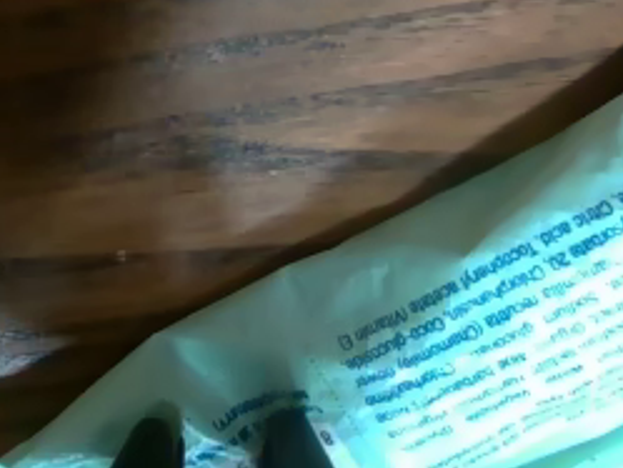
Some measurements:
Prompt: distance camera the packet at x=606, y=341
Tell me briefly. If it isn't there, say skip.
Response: Roughly 0.092 metres from the viewpoint.

